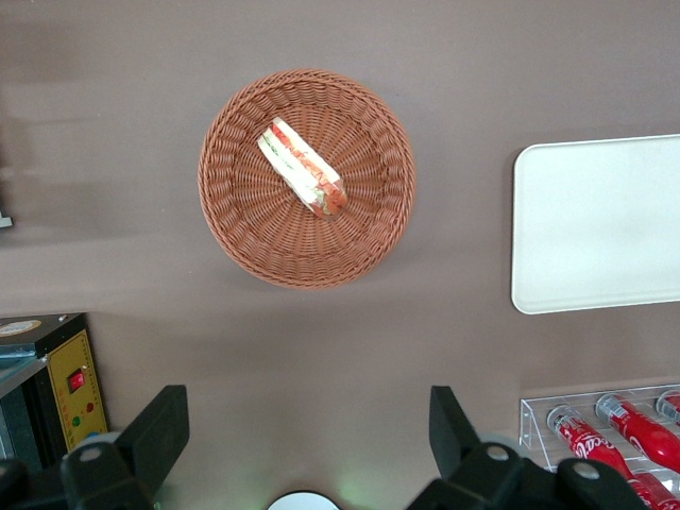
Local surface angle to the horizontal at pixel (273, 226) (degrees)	4°
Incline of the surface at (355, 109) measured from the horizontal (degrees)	58°
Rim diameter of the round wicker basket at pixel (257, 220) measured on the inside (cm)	27.3cm
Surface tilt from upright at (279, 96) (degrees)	27°
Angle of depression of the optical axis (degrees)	78°
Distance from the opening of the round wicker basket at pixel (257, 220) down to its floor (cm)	4.8cm
